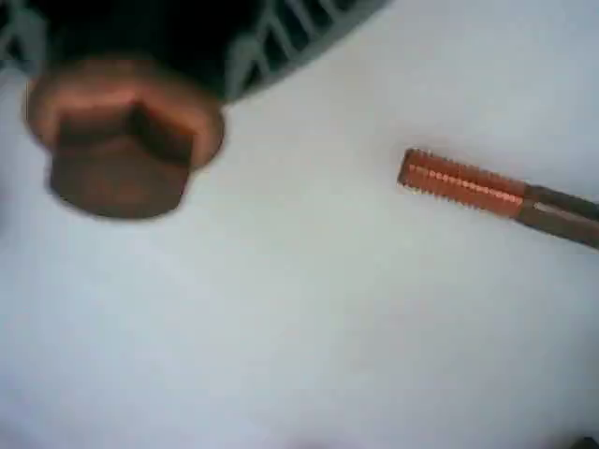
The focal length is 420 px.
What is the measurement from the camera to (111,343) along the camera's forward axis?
207 millimetres

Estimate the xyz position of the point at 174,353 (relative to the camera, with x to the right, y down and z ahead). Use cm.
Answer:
(-5.9, 6.7, 21.0)

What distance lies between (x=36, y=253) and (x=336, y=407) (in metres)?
0.176

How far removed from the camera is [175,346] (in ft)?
0.696

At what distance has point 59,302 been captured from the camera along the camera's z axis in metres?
0.215

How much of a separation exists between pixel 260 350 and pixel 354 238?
0.089m

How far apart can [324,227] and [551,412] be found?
6.21 inches

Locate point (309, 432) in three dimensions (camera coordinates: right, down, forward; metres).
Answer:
(0.007, 0.101, 0.200)

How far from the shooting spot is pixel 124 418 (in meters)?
0.190

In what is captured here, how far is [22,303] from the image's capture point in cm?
21.1

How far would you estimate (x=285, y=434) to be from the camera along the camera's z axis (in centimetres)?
19.8

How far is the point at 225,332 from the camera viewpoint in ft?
0.723

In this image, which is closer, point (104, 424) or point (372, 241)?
point (104, 424)

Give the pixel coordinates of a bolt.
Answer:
(123,140)

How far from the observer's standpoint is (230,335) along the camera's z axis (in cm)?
22.0

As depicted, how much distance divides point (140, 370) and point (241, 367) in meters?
0.048
